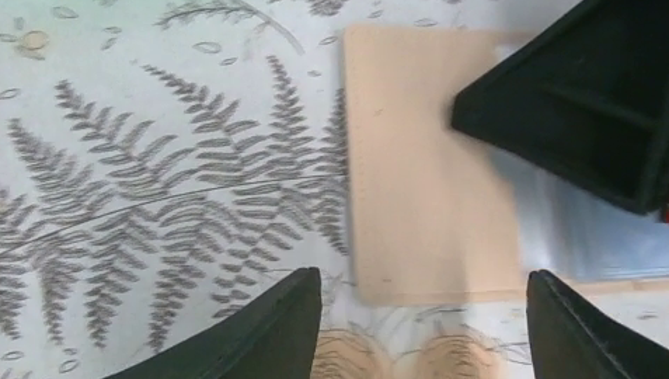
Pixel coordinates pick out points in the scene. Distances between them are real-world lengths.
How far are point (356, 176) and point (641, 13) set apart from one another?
10.7 centimetres

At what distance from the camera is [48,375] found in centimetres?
19.9

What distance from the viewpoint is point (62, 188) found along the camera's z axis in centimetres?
21.6

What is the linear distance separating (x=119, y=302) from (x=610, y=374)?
165 mm

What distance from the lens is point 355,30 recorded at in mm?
233

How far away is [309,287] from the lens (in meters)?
0.140

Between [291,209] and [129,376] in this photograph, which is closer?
[129,376]

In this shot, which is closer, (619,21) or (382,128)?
(619,21)

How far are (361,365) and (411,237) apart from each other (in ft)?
0.151

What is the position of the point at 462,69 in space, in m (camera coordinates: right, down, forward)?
(0.049, -0.046, 0.228)

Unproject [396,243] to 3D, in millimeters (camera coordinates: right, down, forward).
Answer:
(22, 19, 208)

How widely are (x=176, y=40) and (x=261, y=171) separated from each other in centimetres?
6.0

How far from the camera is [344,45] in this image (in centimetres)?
23.1

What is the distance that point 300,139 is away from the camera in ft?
0.722

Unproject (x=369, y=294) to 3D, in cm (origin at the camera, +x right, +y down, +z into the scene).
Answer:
(1.2, 3.5, 20.4)

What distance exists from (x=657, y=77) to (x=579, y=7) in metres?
0.029

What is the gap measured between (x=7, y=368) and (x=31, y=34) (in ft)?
0.376

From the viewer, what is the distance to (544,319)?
0.401 ft

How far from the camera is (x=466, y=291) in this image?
0.203m

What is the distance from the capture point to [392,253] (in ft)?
0.680

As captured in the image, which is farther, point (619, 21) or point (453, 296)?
point (453, 296)

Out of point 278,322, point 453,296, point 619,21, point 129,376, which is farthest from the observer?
point 453,296

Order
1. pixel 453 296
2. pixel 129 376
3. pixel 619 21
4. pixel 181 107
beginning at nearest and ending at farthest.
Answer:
1. pixel 129 376
2. pixel 619 21
3. pixel 453 296
4. pixel 181 107
